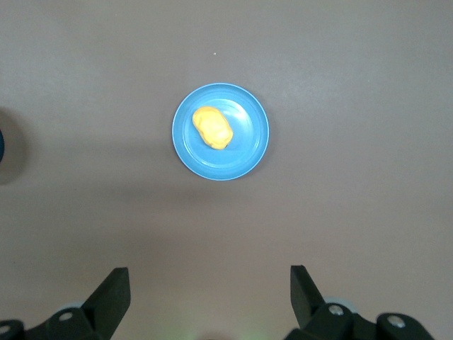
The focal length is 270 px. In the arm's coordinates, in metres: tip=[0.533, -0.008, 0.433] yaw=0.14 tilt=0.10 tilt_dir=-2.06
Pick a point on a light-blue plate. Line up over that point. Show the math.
Light-blue plate: at (230, 163)
Going straight down, the gripper lands at: (232, 161)
Offset right in the picture ~ -0.005 m
Offset up in the picture ~ -0.004 m
Picture right, in the arm's axes = (cos(yaw), sin(yaw)) = (cos(0.14), sin(0.14)) = (0.990, 0.140)
Picture up, in the arm's axes = (-sin(yaw), cos(yaw)) = (-0.140, 0.990)
Move = offset right * picture right + offset up * picture up = -0.005 * (0.990, 0.140) + (-0.004) * (-0.140, 0.990) = (-0.004, -0.005) m
Target = tip + move = (0.533, -0.008) + (-0.004, -0.005) = (0.529, -0.013) m
Distance to move = sqrt((-0.004)**2 + (-0.005)**2) = 0.006 m
Lined up already (within 0.02 m)? 0.006 < 0.02, so yes
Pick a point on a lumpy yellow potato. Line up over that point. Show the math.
Lumpy yellow potato: at (213, 127)
Going straight down, the gripper lands at: (232, 161)
Offset right in the picture ~ -0.034 m
Offset up in the picture ~ 0.072 m
Picture right, in the arm's axes = (cos(yaw), sin(yaw)) = (cos(0.14), sin(0.14)) = (0.990, 0.140)
Picture up, in the arm's axes = (-sin(yaw), cos(yaw)) = (-0.140, 0.990)
Move = offset right * picture right + offset up * picture up = -0.034 * (0.990, 0.140) + 0.072 * (-0.140, 0.990) = (-0.044, 0.067) m
Target = tip + move = (0.533, -0.008) + (-0.044, 0.067) = (0.489, 0.059) m
Distance to move = sqrt((-0.044)**2 + 0.067**2) = 0.080 m
Lined up already (within 0.02 m)? 0.080 >= 0.02, so no
